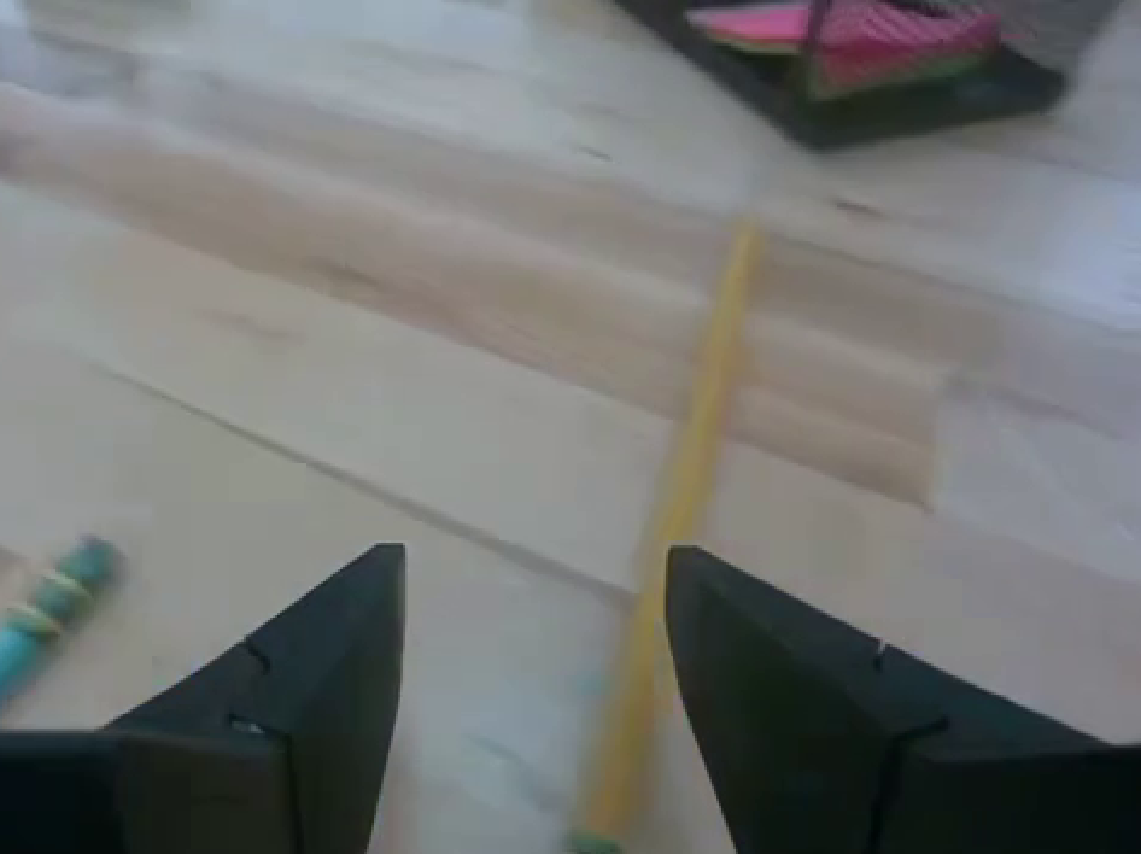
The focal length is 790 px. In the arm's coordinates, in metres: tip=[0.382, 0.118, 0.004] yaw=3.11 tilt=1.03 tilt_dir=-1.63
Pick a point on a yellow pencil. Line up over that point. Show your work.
Yellow pencil: at (613, 773)
Going straight down, the gripper lands at: (518, 654)
Error right in the picture ≈ 0.014 m
Error up in the picture ≈ -0.020 m
Picture right, in the arm's axes = (cos(yaw), sin(yaw)) = (cos(3.11), sin(3.11)) = (-1.000, 0.032)
Picture up, in the arm's axes = (-sin(yaw), cos(yaw)) = (-0.032, -1.000)
Move = error right × picture right + error up × picture up = 0.014 × (-1.000, 0.032) + (-0.020) × (-0.032, -1.000) = (-0.013, 0.020) m
Target = tip + move = (0.382, 0.118) + (-0.013, 0.020) = (0.369, 0.138) m
Distance to move = √((-0.013)² + 0.020²) = 0.024 m
Lined up before moving (within 0.02 m)? 0.024 ≥ 0.02, so no
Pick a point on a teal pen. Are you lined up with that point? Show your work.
Teal pen: at (34, 623)
Going straight down, the gripper lands at: (518, 654)
Error right in the picture ≈ -0.081 m
Error up in the picture ≈ 0.002 m
Picture right, in the arm's axes = (cos(yaw), sin(yaw)) = (cos(3.11), sin(3.11)) = (-1.000, 0.032)
Picture up, in the arm's axes = (-sin(yaw), cos(yaw)) = (-0.032, -1.000)
Move = error right × picture right + error up × picture up = -0.081 × (-1.000, 0.032) + 0.002 × (-0.032, -1.000) = (0.081, -0.005) m
Target = tip + move = (0.382, 0.118) + (0.081, -0.005) = (0.463, 0.113) m
Distance to move = √(0.081² + (-0.005)²) = 0.081 m
Lined up (within 0.02 m)? 0.081 ≥ 0.02, so no
